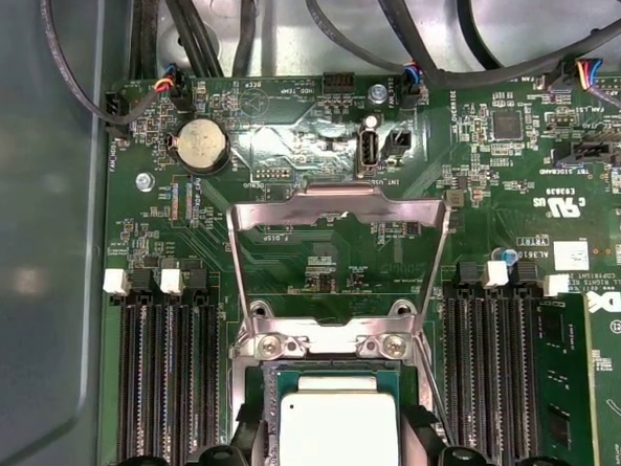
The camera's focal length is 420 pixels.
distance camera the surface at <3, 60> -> 0.114 metres
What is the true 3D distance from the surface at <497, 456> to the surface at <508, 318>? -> 0.051 metres
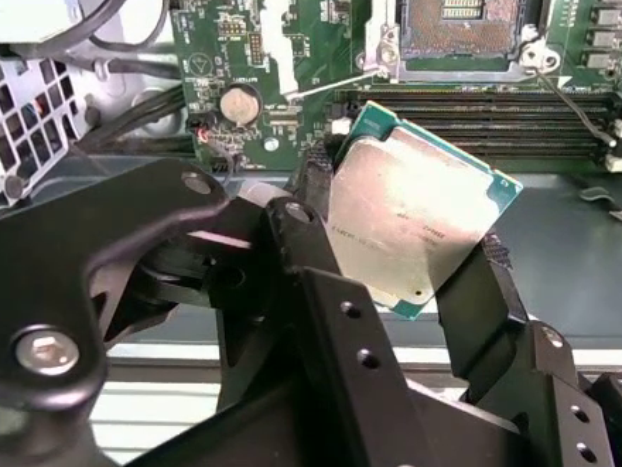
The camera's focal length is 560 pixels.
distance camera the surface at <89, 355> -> 0.067 metres
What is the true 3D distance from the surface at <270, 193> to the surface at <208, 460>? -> 0.076 metres
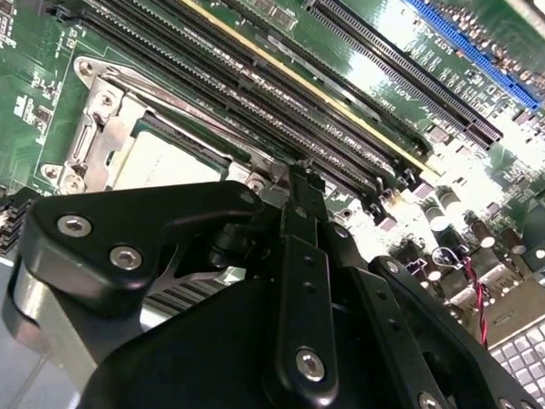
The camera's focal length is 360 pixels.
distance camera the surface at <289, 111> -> 0.143 metres
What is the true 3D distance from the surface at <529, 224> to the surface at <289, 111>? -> 0.125 metres
